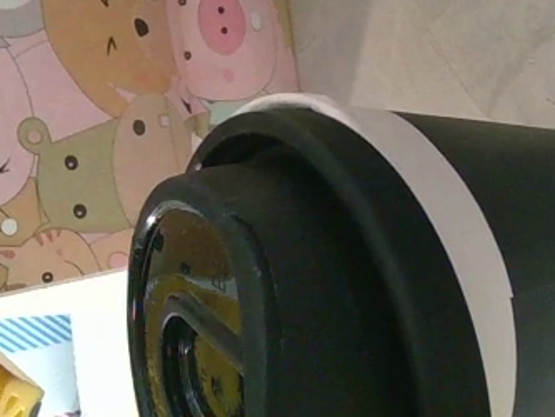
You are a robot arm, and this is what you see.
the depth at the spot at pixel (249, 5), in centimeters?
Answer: 29 centimetres.
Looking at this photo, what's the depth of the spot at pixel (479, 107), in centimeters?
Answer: 22 centimetres.
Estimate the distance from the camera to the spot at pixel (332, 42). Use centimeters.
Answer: 28 centimetres.
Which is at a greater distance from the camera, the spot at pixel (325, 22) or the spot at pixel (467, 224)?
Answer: The spot at pixel (325, 22).
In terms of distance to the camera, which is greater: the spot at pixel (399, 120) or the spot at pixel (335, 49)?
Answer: The spot at pixel (335, 49).
